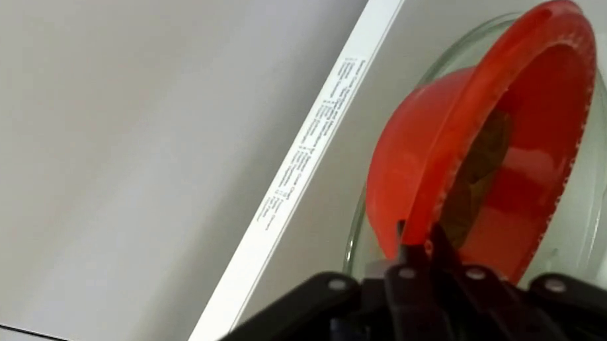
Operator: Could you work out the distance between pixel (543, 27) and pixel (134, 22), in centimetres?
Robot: 20.2 cm
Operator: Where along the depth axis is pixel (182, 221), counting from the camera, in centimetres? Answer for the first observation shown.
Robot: 30.3 cm
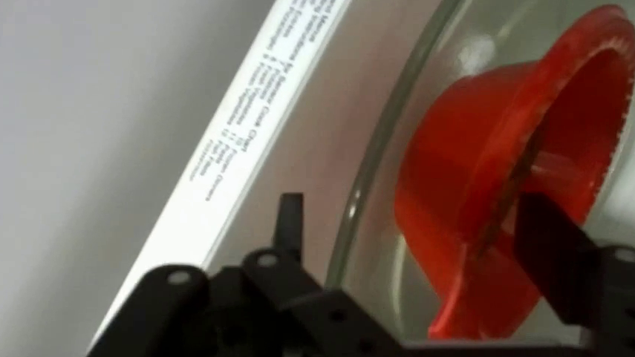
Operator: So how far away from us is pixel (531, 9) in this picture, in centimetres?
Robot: 24.9 cm
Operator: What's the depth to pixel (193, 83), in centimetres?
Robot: 21.9 cm
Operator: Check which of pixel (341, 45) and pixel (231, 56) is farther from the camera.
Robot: pixel (231, 56)
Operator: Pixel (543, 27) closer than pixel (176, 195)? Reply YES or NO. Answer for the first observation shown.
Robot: YES
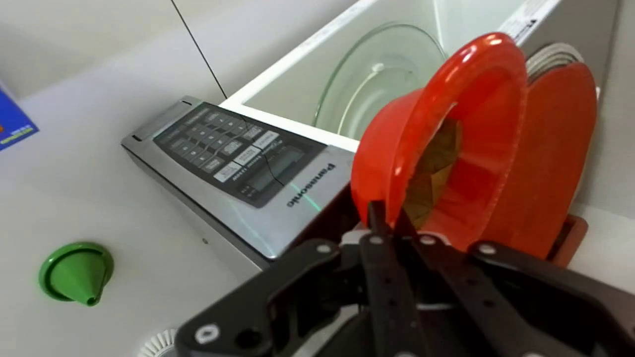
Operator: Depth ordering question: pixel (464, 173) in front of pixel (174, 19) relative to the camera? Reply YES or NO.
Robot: YES
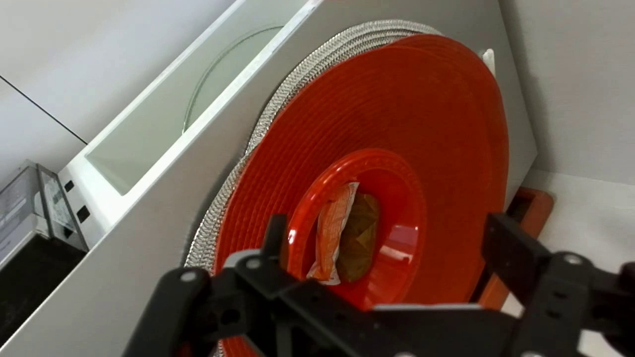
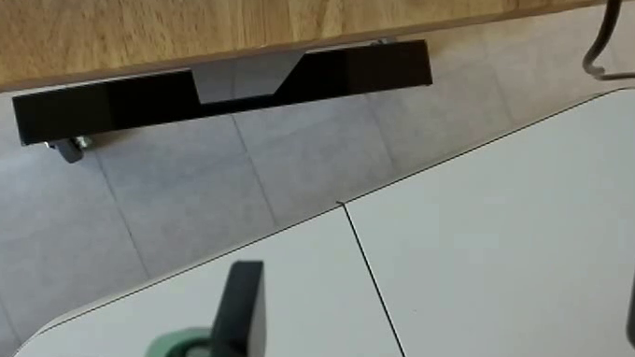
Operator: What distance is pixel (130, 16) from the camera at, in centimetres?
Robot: 41.5 cm
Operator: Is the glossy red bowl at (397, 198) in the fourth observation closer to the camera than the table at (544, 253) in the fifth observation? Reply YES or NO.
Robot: YES
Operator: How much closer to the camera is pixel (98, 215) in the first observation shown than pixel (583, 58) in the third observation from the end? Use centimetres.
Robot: 13.5 cm
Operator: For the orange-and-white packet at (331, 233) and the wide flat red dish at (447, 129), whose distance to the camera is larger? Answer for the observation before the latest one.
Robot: the wide flat red dish
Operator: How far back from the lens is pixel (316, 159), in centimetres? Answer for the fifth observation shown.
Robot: 120.3 cm
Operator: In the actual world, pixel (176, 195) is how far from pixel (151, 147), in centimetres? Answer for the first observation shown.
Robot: 3.3 cm
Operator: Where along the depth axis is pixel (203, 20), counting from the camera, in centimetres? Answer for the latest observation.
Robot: 42.3 cm
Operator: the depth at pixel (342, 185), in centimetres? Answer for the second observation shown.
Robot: 22.0 cm
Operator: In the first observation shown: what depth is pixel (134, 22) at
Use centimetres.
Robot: 26.5 cm
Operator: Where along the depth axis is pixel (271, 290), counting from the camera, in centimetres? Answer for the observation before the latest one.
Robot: 9.9 cm
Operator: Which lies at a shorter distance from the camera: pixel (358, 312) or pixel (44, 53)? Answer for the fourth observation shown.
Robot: pixel (358, 312)
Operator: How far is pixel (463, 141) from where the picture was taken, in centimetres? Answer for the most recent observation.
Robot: 124.9 cm
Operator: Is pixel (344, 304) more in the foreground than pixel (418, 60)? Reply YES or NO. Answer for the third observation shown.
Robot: YES
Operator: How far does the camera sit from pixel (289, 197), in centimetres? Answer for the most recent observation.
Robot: 119.7 cm
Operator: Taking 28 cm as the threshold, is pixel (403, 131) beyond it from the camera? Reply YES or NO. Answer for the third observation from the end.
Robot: NO
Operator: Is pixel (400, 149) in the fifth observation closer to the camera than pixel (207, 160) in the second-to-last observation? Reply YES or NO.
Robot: NO
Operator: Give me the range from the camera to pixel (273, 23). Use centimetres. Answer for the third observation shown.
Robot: 48.1 cm
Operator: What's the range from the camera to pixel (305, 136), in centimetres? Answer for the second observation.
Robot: 19.3 cm
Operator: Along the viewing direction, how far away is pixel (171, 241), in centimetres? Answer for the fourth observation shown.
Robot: 23.8 cm
